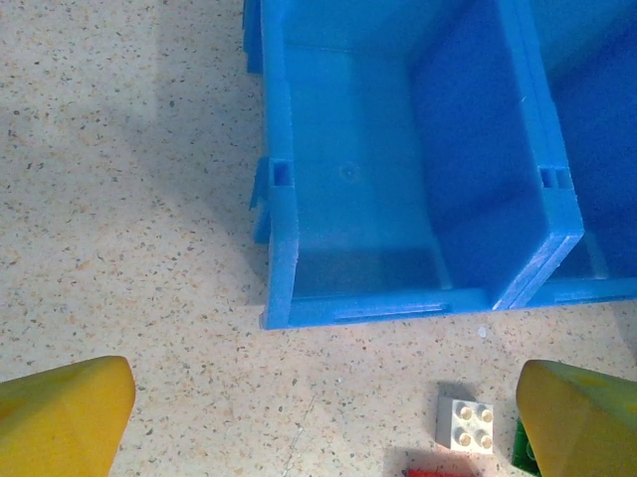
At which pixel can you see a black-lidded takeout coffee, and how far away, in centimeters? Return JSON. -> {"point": null, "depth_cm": null}
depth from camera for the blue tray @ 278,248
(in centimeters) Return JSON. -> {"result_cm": 16.5}
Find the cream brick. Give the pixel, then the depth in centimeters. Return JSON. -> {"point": [465, 425], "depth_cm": 25.6}
